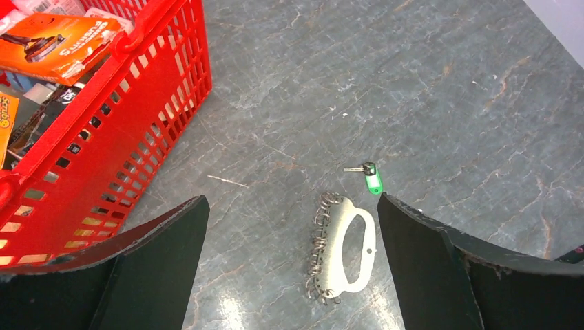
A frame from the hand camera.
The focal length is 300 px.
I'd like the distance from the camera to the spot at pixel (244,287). The depth is 0.42 m.
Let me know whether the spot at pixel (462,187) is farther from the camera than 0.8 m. no
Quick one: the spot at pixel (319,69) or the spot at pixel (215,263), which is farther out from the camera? That would be the spot at pixel (319,69).
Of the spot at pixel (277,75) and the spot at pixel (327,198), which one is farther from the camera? Probably the spot at pixel (277,75).
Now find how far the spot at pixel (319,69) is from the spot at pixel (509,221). My estimate is 0.41 m.
